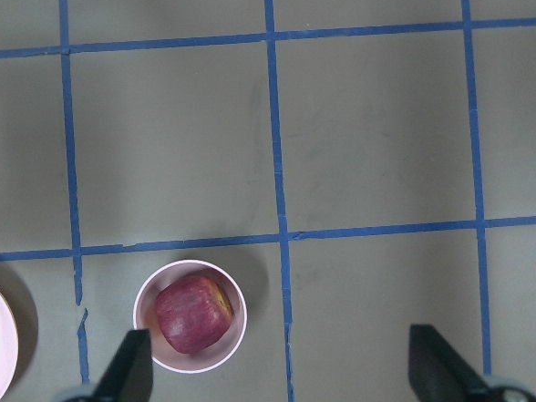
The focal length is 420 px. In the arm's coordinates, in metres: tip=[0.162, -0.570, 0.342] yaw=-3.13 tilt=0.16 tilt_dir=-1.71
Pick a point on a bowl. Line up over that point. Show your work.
Bowl: pixel (217, 354)
Spot straight below the gripper: (252, 249)
Error right in the image ≈ -0.042 m
Error up in the image ≈ -0.111 m
Image right, in the arm's axes = (cos(yaw), sin(yaw)) = (cos(-3.13), sin(-3.13)) = (-1.000, -0.012)
Image up, in the arm's axes = (-sin(yaw), cos(yaw)) = (0.012, -1.000)
Move = error right · image right + error up · image up = -0.042 · (-1.000, -0.012) + (-0.111) · (0.012, -1.000) = (0.041, 0.112) m
Target = tip + move = (0.162, -0.570) + (0.041, 0.112) = (0.203, -0.458) m
Distance to move = √(0.041² + 0.112²) = 0.119 m
Lined up before moving (within 0.02 m)? 0.119 ≥ 0.02, so no
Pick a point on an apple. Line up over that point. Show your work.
Apple: pixel (192, 308)
Spot straight below the gripper: (252, 249)
Error right in the image ≈ -0.067 m
Error up in the image ≈ -0.057 m
Image right, in the arm's axes = (cos(yaw), sin(yaw)) = (cos(-3.13), sin(-3.13)) = (-1.000, -0.012)
Image up, in the arm's axes = (-sin(yaw), cos(yaw)) = (0.012, -1.000)
Move = error right · image right + error up · image up = -0.067 · (-1.000, -0.012) + (-0.057) · (0.012, -1.000) = (0.066, 0.058) m
Target = tip + move = (0.162, -0.570) + (0.066, 0.058) = (0.228, -0.512) m
Distance to move = √(0.066² + 0.058²) = 0.088 m
Lined up before moving (within 0.02 m)? 0.088 ≥ 0.02, so no
